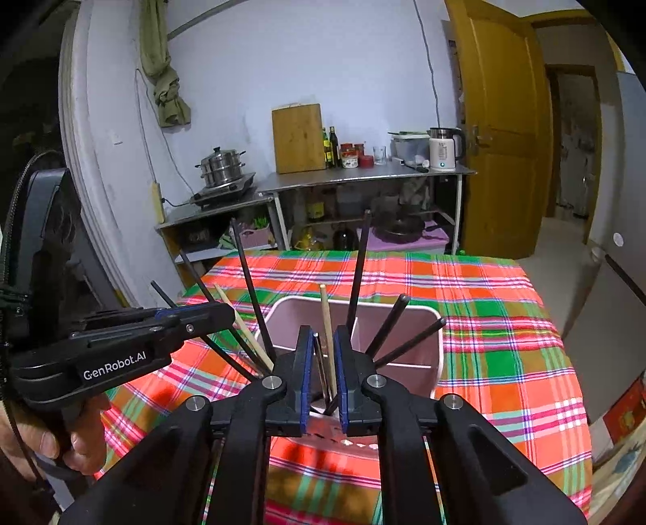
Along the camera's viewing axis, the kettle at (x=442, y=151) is 1.08 metres out.
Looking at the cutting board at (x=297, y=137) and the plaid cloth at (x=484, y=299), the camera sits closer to the plaid cloth.
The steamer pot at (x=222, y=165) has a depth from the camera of 1.23 metres.
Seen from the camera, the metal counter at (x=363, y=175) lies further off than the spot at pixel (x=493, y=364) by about 0.94 metres.
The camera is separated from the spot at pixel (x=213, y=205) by 1.24 metres.
